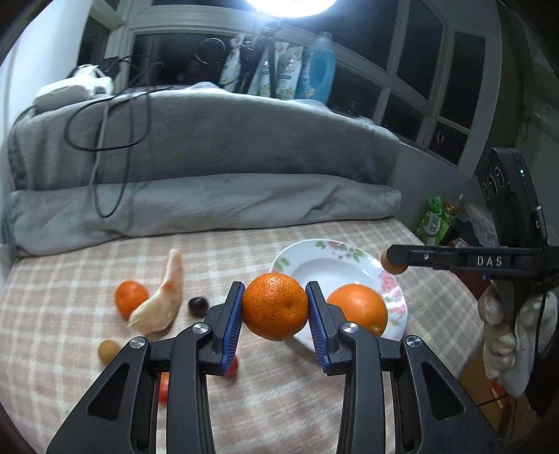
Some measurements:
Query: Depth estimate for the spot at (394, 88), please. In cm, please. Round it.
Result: 111 centimeters
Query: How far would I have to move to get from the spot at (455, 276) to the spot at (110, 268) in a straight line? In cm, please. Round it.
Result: 61 centimeters
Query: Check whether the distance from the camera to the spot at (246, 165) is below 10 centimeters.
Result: no
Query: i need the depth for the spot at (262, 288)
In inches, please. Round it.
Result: 4 inches
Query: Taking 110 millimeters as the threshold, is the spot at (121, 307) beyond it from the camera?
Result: yes
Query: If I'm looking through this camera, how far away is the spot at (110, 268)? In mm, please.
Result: 214 millimeters
